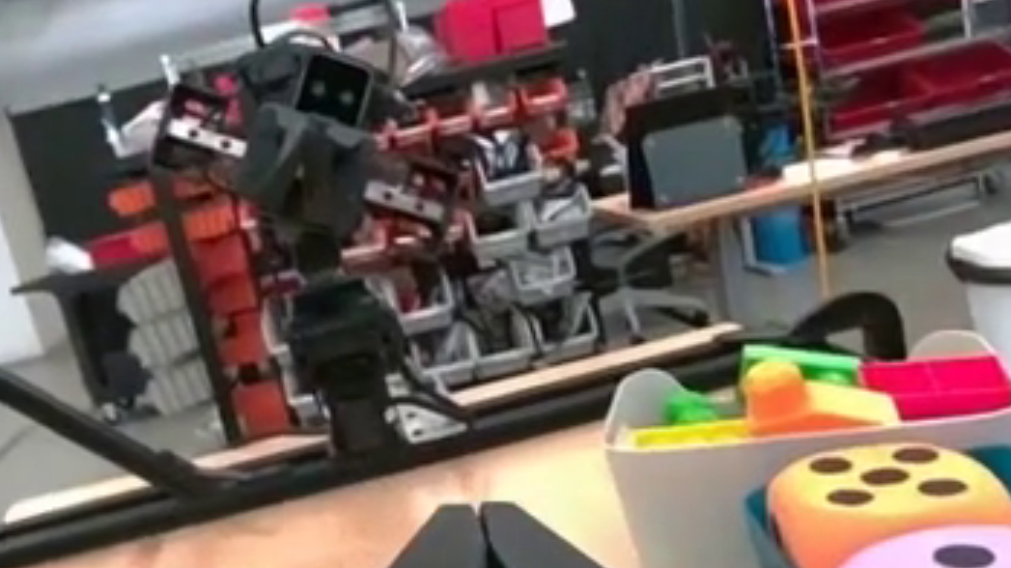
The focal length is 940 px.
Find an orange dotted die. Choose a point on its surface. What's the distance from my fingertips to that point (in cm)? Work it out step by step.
Where the fingertips would meet: at (470, 539), depth ≈ 10.9 cm
Orange dotted die: at (861, 494), depth ≈ 36.8 cm
Ahead = object depth − fingertip depth = 36.8 − 10.9 = 25.9 cm
Right of the fingertips ≈ 18.0 cm
Down from the fingertips ≈ 2.7 cm
Distance = √(ahead² + right² + down²) = √(25.9² + 18.0² + 2.7²) = 31.7 cm
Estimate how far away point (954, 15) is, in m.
4.723
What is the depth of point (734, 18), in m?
4.981
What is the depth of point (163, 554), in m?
0.712
